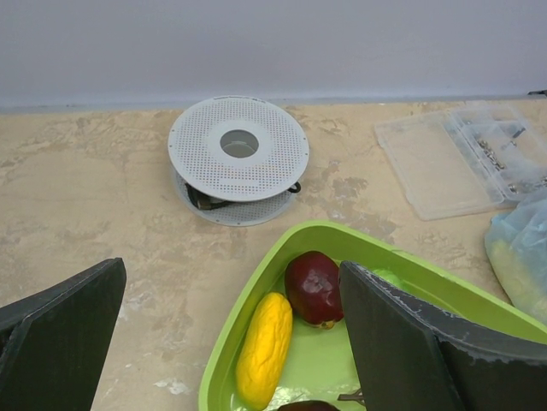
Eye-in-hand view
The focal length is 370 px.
- Need depth of pixel (421, 108) from the camera. [meters]
= 0.724
- Determine the distance from pixel (280, 305) to pixel (339, 354). [meters]
= 0.098
- How far is it from pixel (421, 108) over to pixel (10, 392)? [meters]
= 0.769
- Could you estimate how far pixel (236, 279) is from the camera? [meters]
= 0.473
